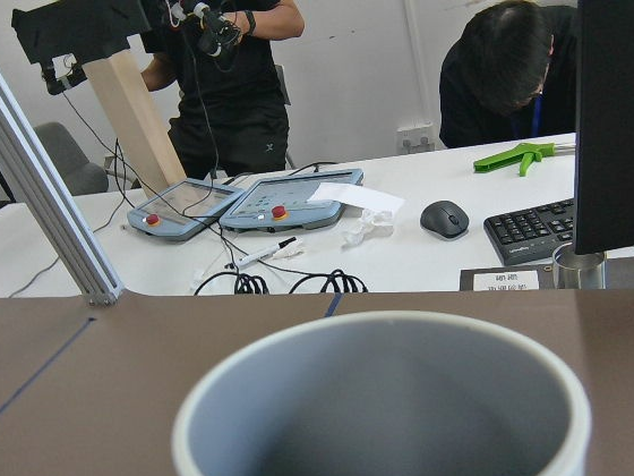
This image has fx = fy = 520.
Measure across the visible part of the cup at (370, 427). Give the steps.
Real size: about 8.2 cm
Endpoints: (174, 427), (589, 427)
Apparent size = 589 - 174 = 415 px
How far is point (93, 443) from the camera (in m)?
0.587
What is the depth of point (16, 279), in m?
1.306
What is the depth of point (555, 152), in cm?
107.9
